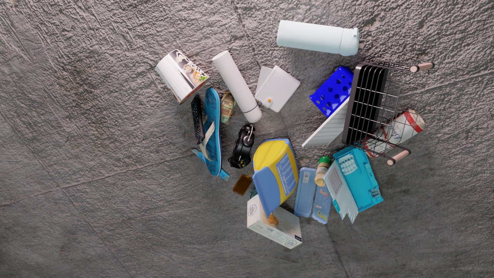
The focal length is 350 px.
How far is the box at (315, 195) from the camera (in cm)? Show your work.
Endpoints: (313, 168), (313, 218)
Actual size: about 17.1 cm
Size in pixels = 218 - 168 = 50 px
Distance from the camera = focal length * actual size / size in pixels = 350 * 17.1 / 50 = 119.7 cm
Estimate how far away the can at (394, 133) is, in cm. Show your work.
Endpoints: (365, 151), (421, 116)
Actual size: about 18.6 cm
Size in pixels = sqrt((421 - 365)^2 + (151 - 116)^2) = 66 px
Distance from the camera = focal length * actual size / size in pixels = 350 * 18.6 / 66 = 98.6 cm
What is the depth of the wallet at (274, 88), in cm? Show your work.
Endpoints: (261, 68), (294, 91)
Actual size: about 11.8 cm
Size in pixels = sqrt((294 - 261)^2 + (91 - 68)^2) = 40 px
Distance from the camera = focal length * actual size / size in pixels = 350 * 11.8 / 40 = 103.2 cm
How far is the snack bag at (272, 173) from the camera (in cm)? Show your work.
Endpoints: (265, 140), (283, 202)
Actual size: about 19.7 cm
Size in pixels = sqrt((283 - 265)^2 + (202 - 140)^2) = 65 px
Distance from the camera = focal length * actual size / size in pixels = 350 * 19.7 / 65 = 106.1 cm
